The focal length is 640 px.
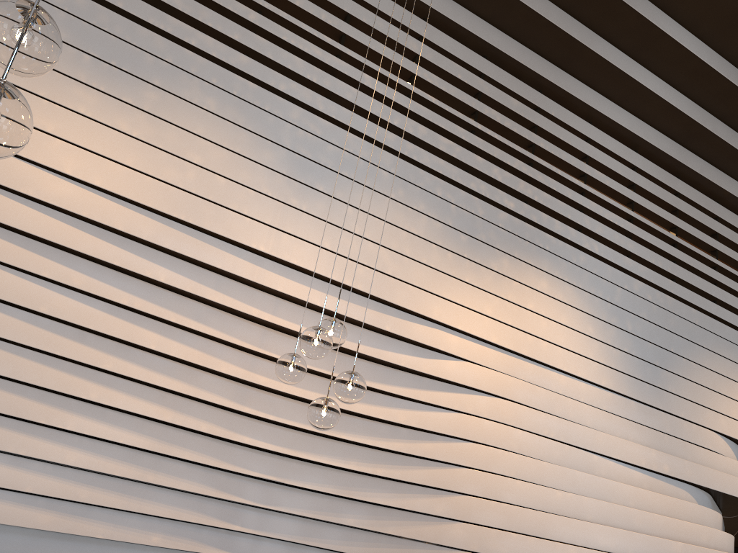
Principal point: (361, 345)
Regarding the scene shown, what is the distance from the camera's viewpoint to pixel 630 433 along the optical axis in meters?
5.10

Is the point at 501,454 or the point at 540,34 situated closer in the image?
the point at 501,454

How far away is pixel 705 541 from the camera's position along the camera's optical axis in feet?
15.6

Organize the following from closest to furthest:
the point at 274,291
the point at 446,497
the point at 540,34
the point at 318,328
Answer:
the point at 318,328, the point at 274,291, the point at 446,497, the point at 540,34

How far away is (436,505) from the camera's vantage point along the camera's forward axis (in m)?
4.30

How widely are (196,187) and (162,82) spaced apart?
0.64 metres

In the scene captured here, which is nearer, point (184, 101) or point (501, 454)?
point (184, 101)

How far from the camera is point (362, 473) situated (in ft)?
14.6

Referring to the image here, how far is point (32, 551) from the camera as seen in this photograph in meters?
3.53

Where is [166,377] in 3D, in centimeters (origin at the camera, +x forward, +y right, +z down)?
(373, -114, 19)

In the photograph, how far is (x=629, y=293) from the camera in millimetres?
5355

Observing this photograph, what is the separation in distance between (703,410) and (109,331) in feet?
16.0

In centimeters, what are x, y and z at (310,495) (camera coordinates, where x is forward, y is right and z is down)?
(437, -35, 103)

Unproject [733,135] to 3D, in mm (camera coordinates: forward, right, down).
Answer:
(5823, 3406, -1928)

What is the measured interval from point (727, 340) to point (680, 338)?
71 cm

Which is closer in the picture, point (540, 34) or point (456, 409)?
point (456, 409)

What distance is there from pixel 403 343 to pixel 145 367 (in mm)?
1667

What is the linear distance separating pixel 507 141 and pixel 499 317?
4.76ft

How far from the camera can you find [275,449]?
13.7ft

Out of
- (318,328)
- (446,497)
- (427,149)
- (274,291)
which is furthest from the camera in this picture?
(427,149)

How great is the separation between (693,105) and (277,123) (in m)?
3.87

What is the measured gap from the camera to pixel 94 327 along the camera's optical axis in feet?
11.4

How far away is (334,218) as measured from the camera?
409 cm
